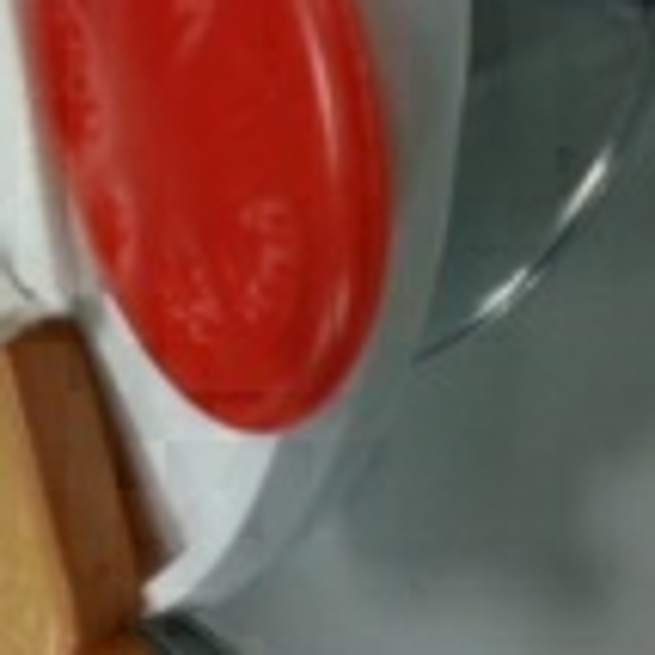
depth at the spot at pixel (45, 535) = 5.8 inches
camera-to-spot at pixel (131, 578) distance = 6.0 inches
the spot at pixel (64, 364)/the spot at pixel (235, 205) closer to camera = the spot at pixel (235, 205)
the spot at pixel (186, 425) depth value = 5.6 inches
measured distance the spot at pixel (45, 535) to the spot at pixel (235, 205) = 3.1 inches
distance from camera to the spot at pixel (192, 425) = 5.5 inches
depth at the spot at pixel (303, 639) = 11.8 inches
